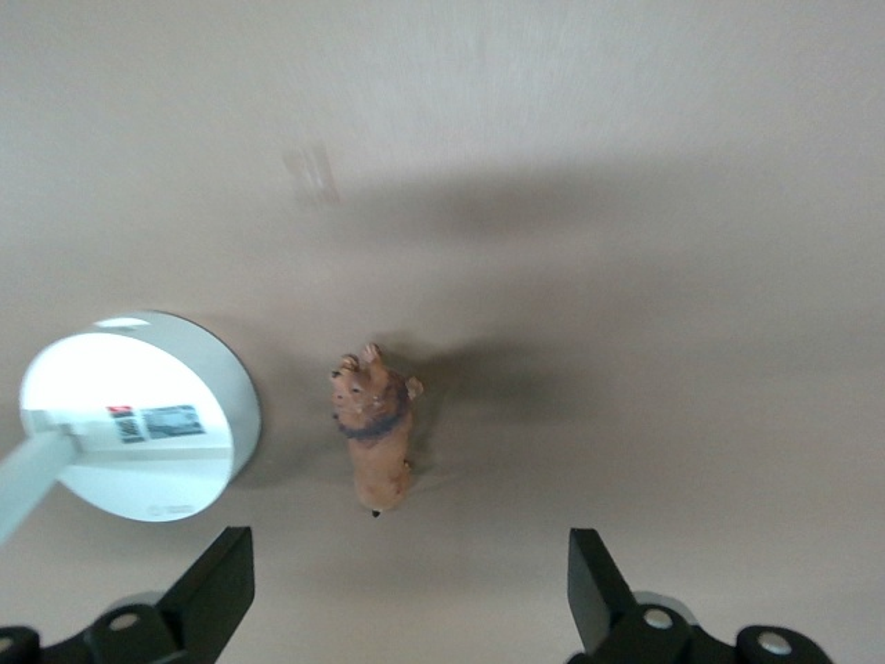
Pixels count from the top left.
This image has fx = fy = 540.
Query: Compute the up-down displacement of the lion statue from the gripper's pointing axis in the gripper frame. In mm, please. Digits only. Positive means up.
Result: +7
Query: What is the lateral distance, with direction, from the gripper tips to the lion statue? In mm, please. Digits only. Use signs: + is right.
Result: -22
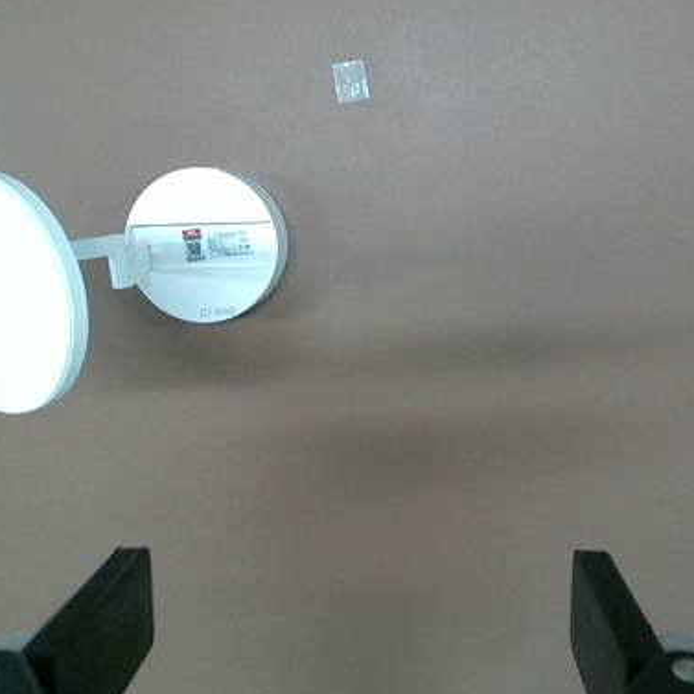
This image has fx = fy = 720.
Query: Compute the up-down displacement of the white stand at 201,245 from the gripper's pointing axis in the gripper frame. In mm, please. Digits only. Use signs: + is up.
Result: +68
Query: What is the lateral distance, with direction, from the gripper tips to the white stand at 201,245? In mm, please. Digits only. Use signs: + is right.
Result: -148
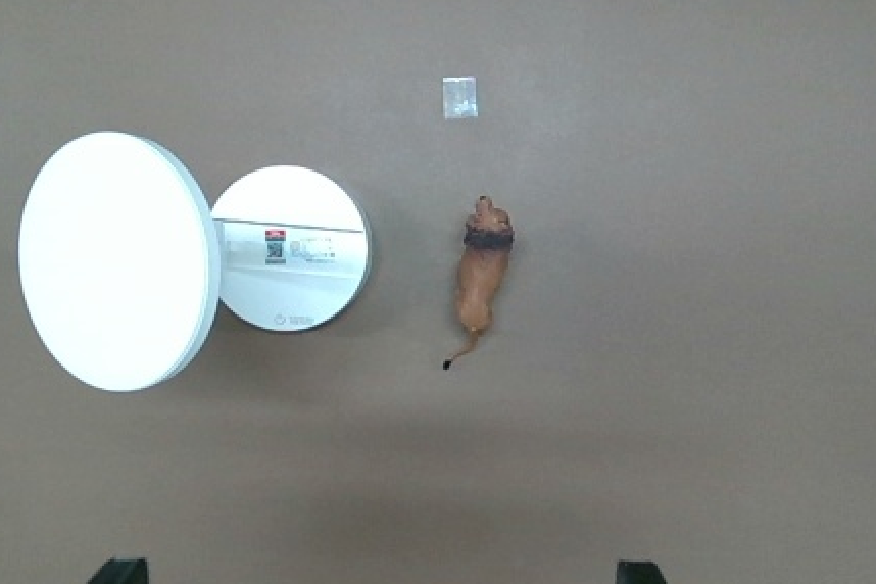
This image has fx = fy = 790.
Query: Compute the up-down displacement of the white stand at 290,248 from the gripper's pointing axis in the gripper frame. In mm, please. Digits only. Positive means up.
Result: +50
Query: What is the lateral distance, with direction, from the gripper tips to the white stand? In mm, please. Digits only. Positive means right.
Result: -93
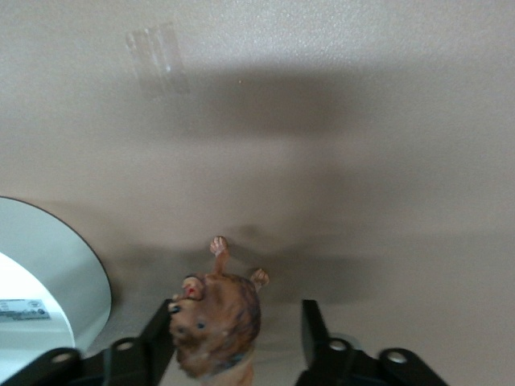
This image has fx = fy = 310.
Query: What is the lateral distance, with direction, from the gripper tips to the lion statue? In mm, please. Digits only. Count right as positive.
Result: -4
